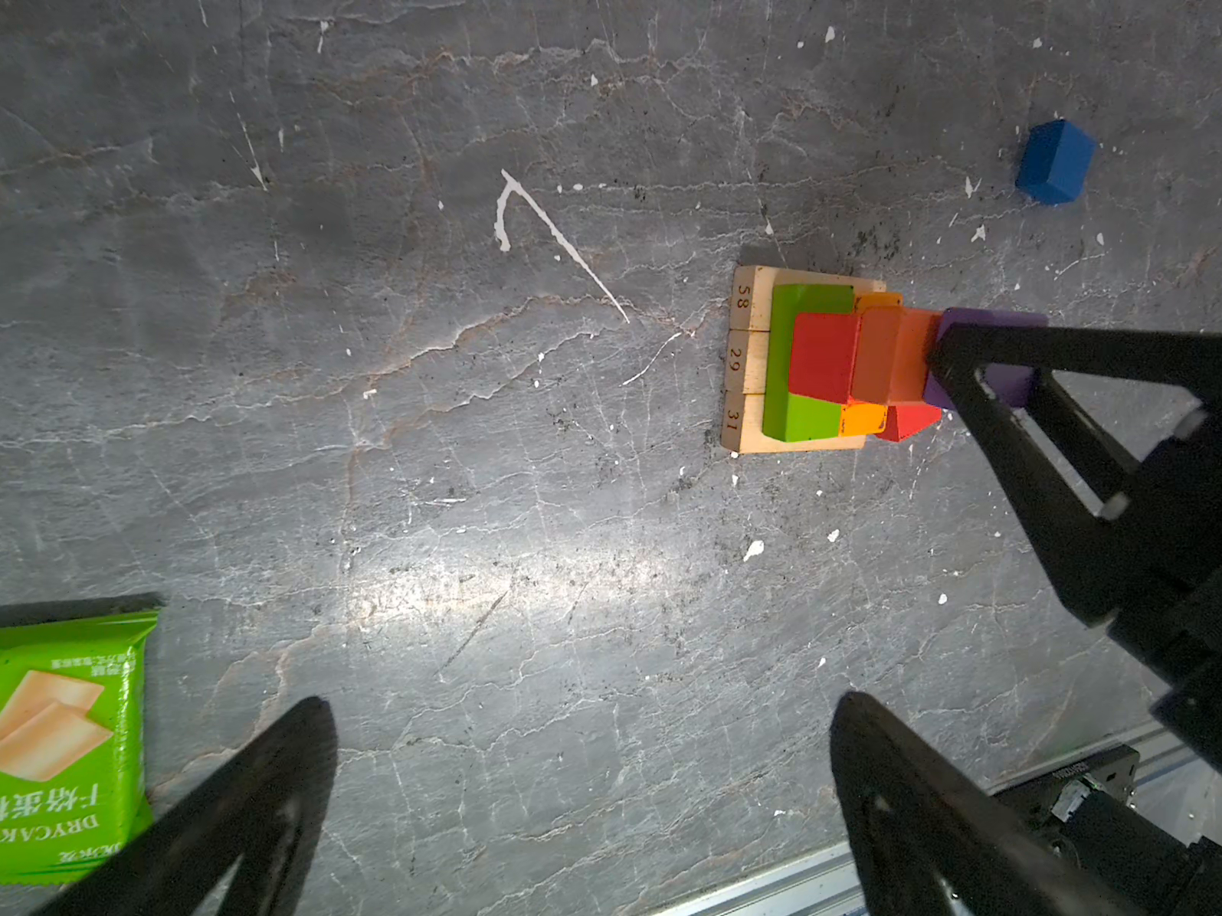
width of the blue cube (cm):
4
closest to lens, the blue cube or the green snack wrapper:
green snack wrapper
